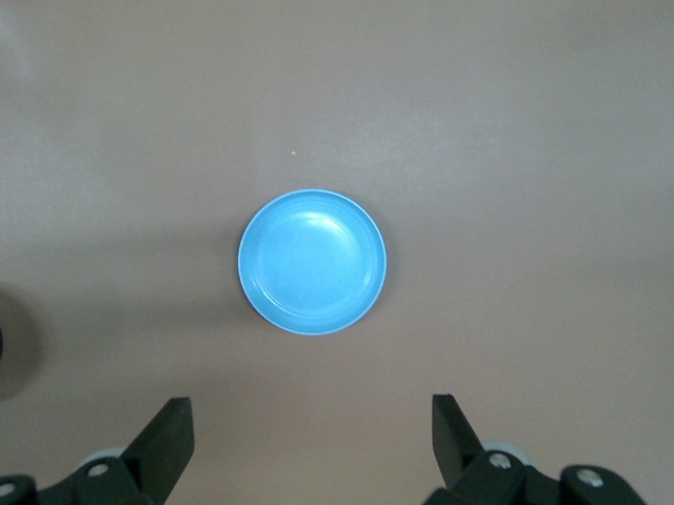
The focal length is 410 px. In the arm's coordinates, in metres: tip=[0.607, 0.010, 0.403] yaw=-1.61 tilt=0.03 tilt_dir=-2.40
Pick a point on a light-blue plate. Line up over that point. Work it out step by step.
Light-blue plate: pixel (312, 251)
Spot straight below the gripper: (322, 256)
Offset right in the image ≈ -0.013 m
Offset up in the image ≈ 0.006 m
Image right, in the arm's axes = (cos(yaw), sin(yaw)) = (cos(-1.61), sin(-1.61)) = (-0.039, -0.999)
Image up, in the arm's axes = (-sin(yaw), cos(yaw)) = (0.999, -0.039)
Move = offset right × image right + offset up × image up = -0.013 × (-0.039, -0.999) + 0.006 × (0.999, -0.039) = (0.007, 0.013) m
Target = tip + move = (0.607, 0.010) + (0.007, 0.013) = (0.614, 0.023) m
Length of the move = √(0.007² + 0.013²) = 0.015 m
Lined up to begin with (within 0.02 m)? 0.015 < 0.02, so yes
